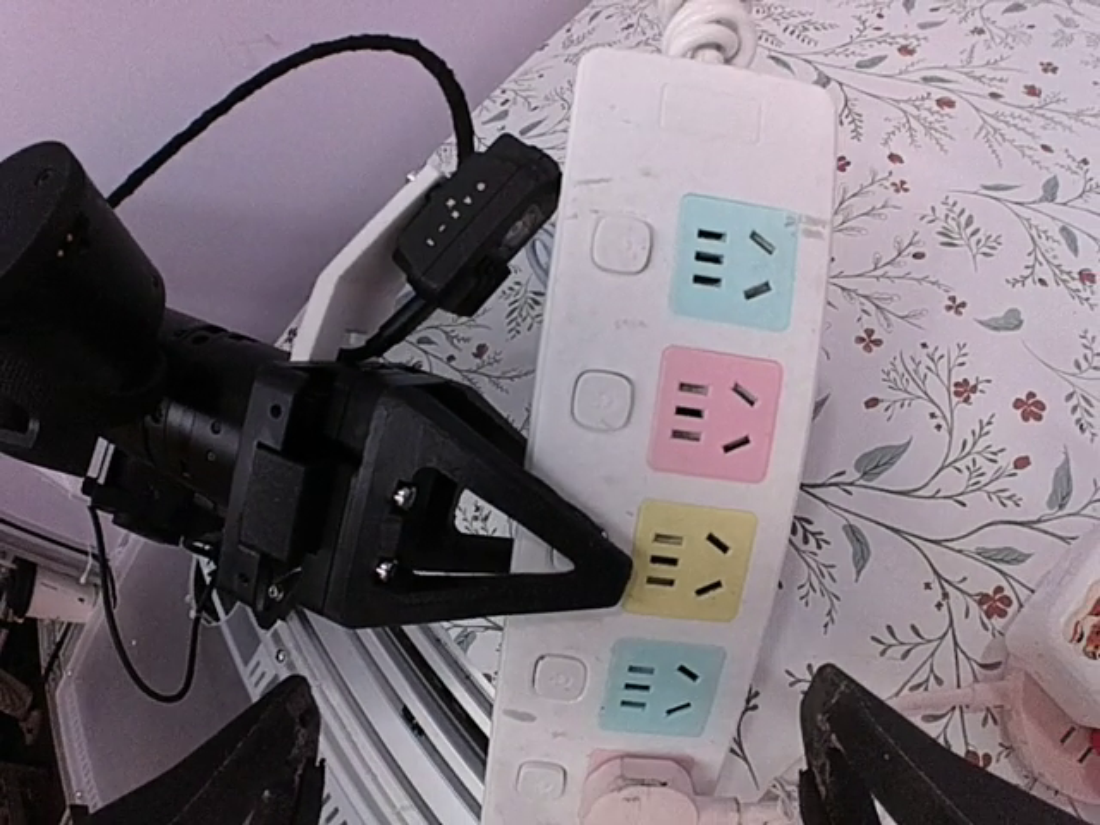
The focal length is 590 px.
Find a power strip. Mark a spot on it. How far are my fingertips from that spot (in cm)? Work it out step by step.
Where the fingertips would meet: pixel (559, 712), depth: about 9.3 cm
Power strip: pixel (684, 308), depth: about 14.9 cm
Forward = object depth - fingertip depth = 14.9 - 9.3 = 5.6 cm
Right of the fingertips: about 3.3 cm
Down from the fingertips: about -7.9 cm
Total distance = sqrt(forward^2 + right^2 + down^2) = sqrt(5.6^2 + 3.3^2 + (-7.9)^2) = 10.2 cm
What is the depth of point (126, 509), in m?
0.311
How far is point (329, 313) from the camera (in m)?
0.153
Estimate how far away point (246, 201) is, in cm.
50.7
